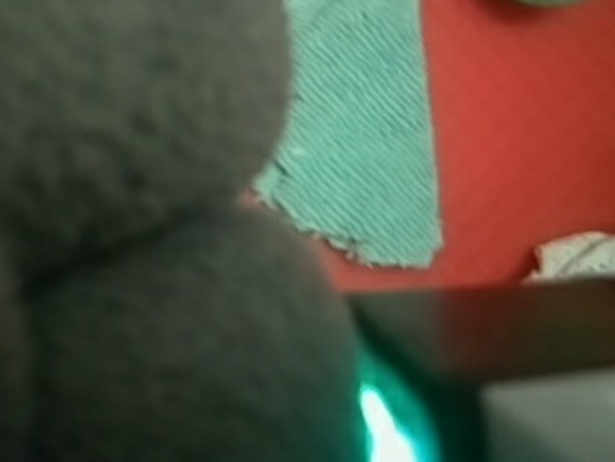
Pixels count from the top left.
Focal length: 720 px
> What's the depth of the point at (452, 152) in this frame? Give it in inches.
9.1 inches
> Quick one: depth of the point at (333, 24)? Give it in inches.
8.3 inches
> Is the point at (536, 61) in excess of 20 inches from the lens?
Nope
> Report the depth value at the point at (506, 264). Give it in inches.
9.4 inches
> depth of the point at (497, 61)
Give it in inches.
9.2 inches
> Can you estimate how far the point at (333, 24) is from the point at (497, 61)? Give it in inches.
2.2 inches
> I'd like the distance from the camera to the point at (443, 178). Give it in inches.
9.1 inches
